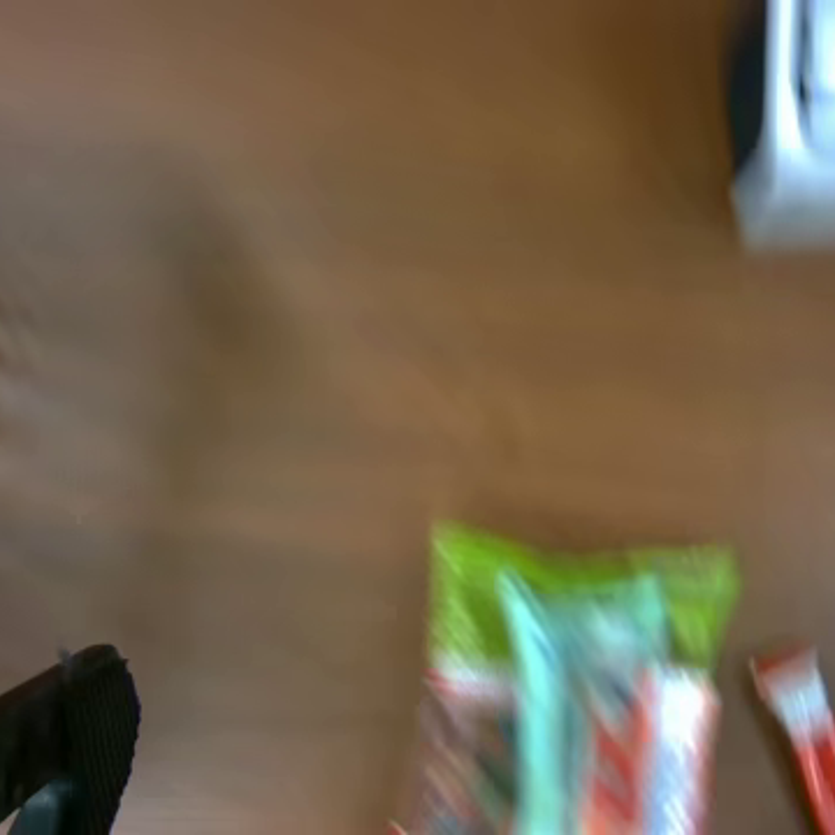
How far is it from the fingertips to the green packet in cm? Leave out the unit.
30.3
